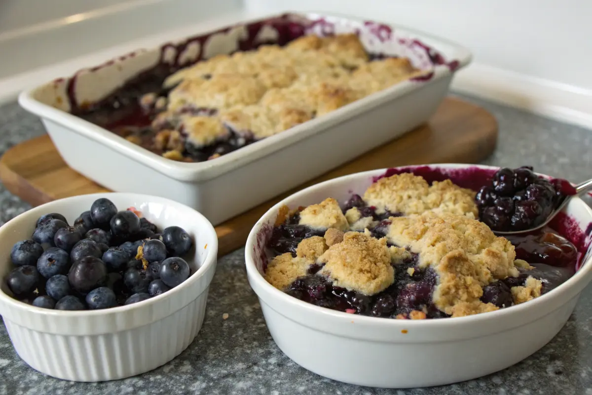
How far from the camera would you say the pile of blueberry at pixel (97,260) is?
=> 47 cm
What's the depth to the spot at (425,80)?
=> 65 cm
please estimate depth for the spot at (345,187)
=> 54 cm
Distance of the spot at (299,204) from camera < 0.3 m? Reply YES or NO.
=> NO
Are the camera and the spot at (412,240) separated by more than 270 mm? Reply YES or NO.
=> YES
